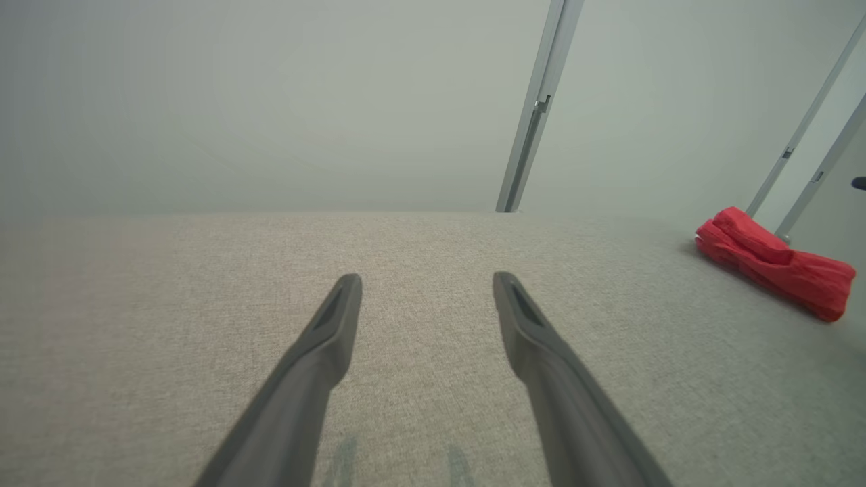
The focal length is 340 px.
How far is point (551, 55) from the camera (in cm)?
66.3
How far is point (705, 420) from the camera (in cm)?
18.0
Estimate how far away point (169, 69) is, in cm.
47.0
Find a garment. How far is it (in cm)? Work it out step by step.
Position in the image: (770, 264)
Edges: (762, 287), (785, 242)
Span in the image = √((785 − 762)² + (287 − 242)²) = 51 px
Actual span ≈ 5.2 cm
Depth = focal length × actual span ÷ span in the image = 340 × 5.2 ÷ 51 = 34.7 cm
